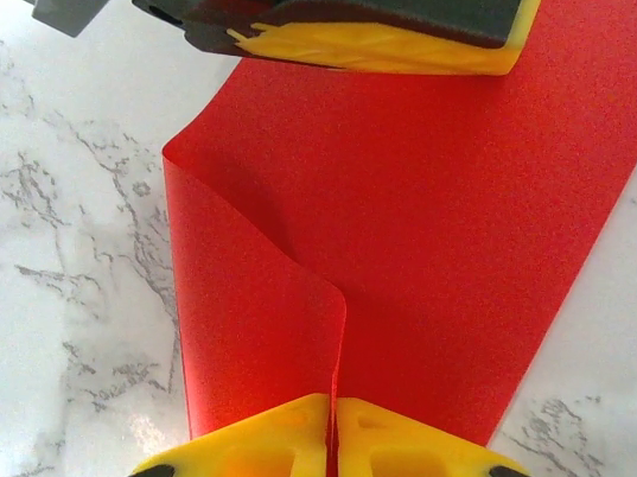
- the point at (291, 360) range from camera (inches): 4.0
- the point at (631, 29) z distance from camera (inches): 3.9
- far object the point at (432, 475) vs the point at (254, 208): point at (254, 208)
